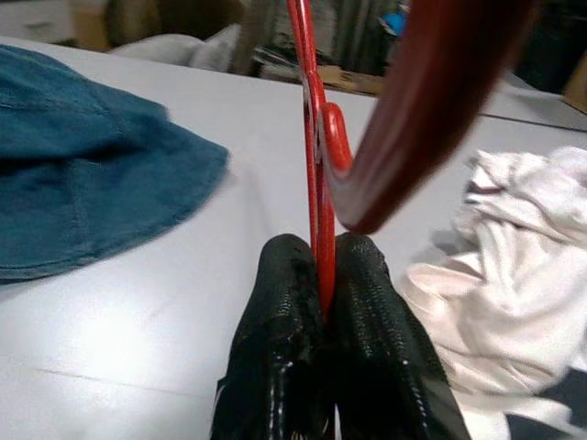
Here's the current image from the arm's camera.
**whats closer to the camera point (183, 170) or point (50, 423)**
The nearer one is point (50, 423).

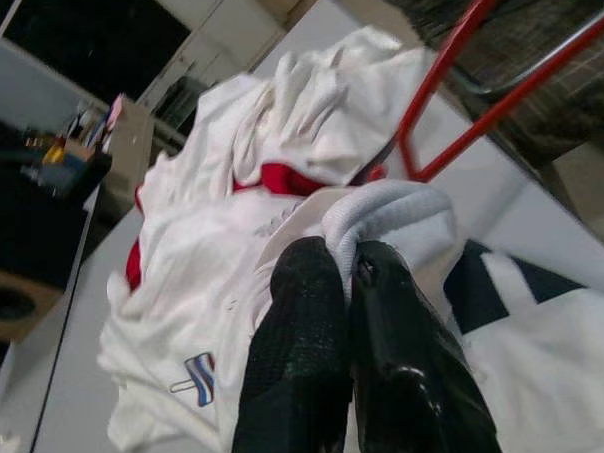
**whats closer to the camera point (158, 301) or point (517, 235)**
The nearer one is point (517, 235).

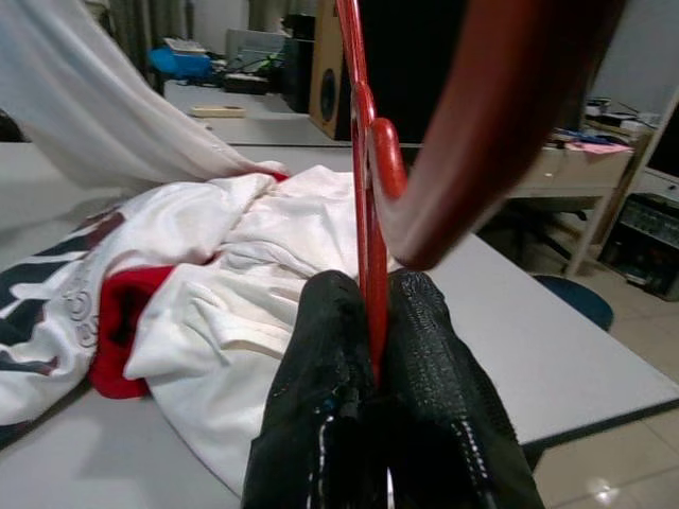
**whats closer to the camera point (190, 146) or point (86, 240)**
The nearer one is point (86, 240).

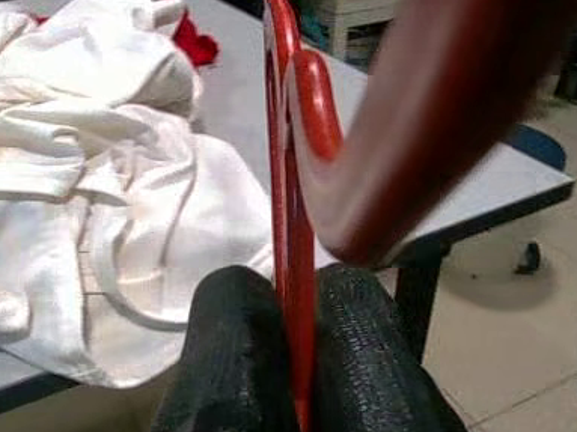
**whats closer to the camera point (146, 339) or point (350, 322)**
The nearer one is point (350, 322).

